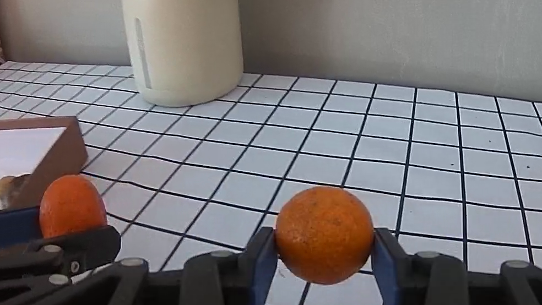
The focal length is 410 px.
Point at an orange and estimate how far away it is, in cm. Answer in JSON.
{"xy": [324, 234], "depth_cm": 13.2}
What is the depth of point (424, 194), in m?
0.312
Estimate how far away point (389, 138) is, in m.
0.383
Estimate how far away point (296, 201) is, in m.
0.145
